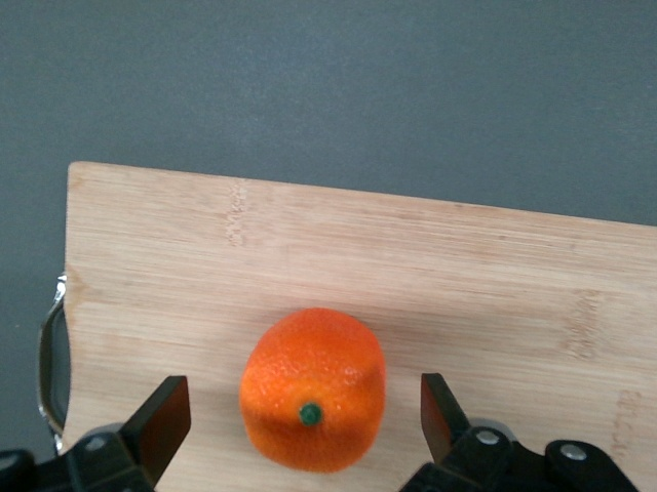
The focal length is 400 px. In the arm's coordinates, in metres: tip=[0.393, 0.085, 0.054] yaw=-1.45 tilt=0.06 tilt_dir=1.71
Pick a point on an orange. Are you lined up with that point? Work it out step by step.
Orange: at (313, 379)
Spot straight below the gripper: (306, 400)
Gap right in the image ≈ 0.005 m
Gap up in the image ≈ 0.013 m
Image right, in the arm's axes = (cos(yaw), sin(yaw)) = (cos(-1.45), sin(-1.45)) = (0.121, -0.993)
Image up, in the arm's axes = (-sin(yaw), cos(yaw)) = (0.993, 0.121)
Move = gap right · image right + gap up · image up = 0.005 · (0.121, -0.993) + 0.013 · (0.993, 0.121) = (0.014, -0.003) m
Target = tip + move = (0.393, 0.085) + (0.014, -0.003) = (0.407, 0.082) m
Distance to move = √(0.014² + (-0.003)²) = 0.014 m
Lined up (within 0.02 m)? 0.014 < 0.02, so yes
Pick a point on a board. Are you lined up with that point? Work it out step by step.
Board: at (530, 306)
Spot straight below the gripper: (306, 400)
Gap right in the image ≈ 0.110 m
Gap up in the image ≈ 0.028 m
Image right, in the arm's axes = (cos(yaw), sin(yaw)) = (cos(-1.45), sin(-1.45)) = (0.121, -0.993)
Image up, in the arm's axes = (-sin(yaw), cos(yaw)) = (0.993, 0.121)
Move = gap right · image right + gap up · image up = 0.110 · (0.121, -0.993) + 0.028 · (0.993, 0.121) = (0.041, -0.106) m
Target = tip + move = (0.393, 0.085) + (0.041, -0.106) = (0.434, -0.021) m
Distance to move = √(0.041² + (-0.106)²) = 0.114 m
Lined up (within 0.02 m)? 0.114 ≥ 0.02, so no
